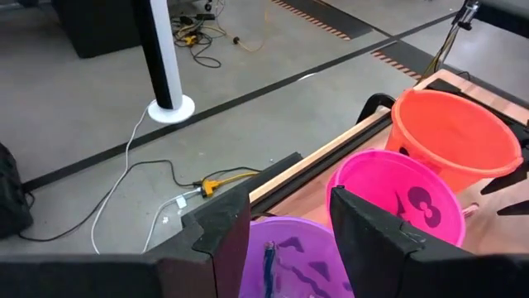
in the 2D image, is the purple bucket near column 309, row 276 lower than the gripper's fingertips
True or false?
True.

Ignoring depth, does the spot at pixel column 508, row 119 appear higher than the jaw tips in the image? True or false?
True.

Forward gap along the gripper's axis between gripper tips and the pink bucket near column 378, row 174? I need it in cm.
Around 24.2 cm forward.

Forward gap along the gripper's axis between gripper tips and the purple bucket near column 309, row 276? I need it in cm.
Around 14.1 cm forward.

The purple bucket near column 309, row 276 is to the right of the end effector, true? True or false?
true

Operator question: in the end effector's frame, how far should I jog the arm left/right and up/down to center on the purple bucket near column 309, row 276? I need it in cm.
Move 3.8 cm right and 18.1 cm down.

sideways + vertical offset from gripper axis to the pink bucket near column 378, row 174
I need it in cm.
Shift 14.5 cm right and 10.1 cm down.

